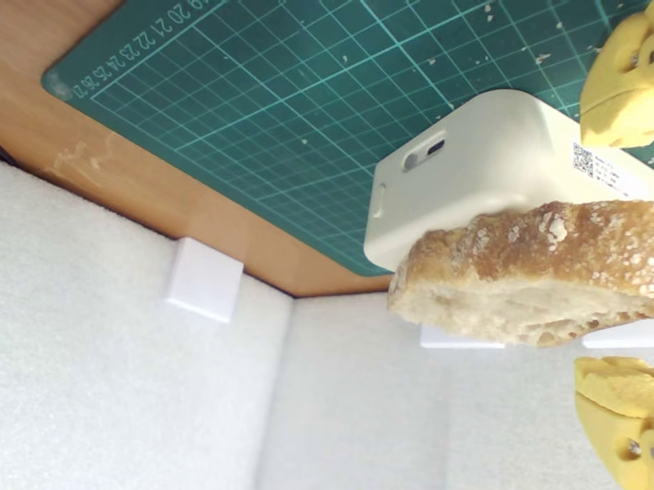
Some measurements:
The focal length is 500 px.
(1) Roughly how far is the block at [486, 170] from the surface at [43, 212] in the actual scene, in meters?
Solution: 0.336
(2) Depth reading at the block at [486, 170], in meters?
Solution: 0.222
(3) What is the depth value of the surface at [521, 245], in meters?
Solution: 0.198
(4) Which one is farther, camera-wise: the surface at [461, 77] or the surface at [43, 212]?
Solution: surface at [43, 212]
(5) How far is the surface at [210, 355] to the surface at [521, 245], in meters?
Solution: 0.363
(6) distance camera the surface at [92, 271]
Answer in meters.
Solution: 0.412
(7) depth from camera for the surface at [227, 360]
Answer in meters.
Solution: 0.502
